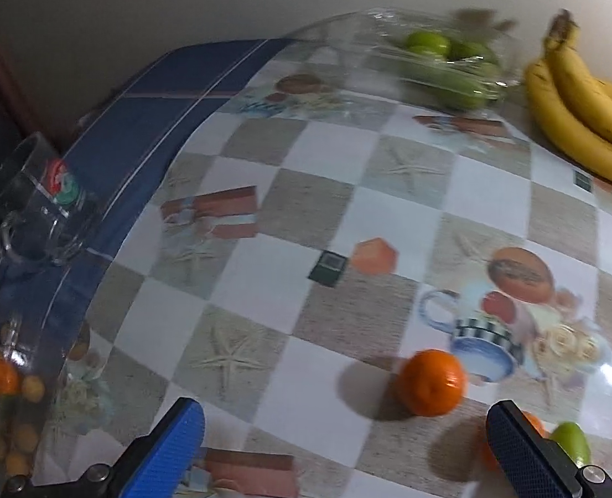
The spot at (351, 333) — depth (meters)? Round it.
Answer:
0.20m
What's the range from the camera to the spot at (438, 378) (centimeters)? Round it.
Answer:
15cm
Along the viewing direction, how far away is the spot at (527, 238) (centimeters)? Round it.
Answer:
21cm
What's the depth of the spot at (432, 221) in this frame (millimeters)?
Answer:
229mm
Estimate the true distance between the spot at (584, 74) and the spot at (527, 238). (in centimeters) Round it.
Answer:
18cm
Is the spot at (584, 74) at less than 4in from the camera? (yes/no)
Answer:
no
